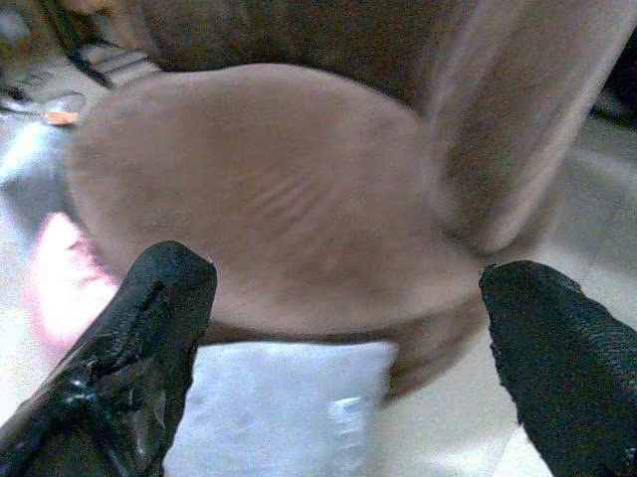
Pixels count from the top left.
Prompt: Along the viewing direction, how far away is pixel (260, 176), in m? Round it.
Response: 0.51 m

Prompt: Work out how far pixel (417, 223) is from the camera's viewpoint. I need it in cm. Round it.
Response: 48 cm

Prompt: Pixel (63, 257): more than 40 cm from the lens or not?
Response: Yes

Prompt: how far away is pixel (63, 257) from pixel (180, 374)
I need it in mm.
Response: 548 mm

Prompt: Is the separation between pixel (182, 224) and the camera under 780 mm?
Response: Yes

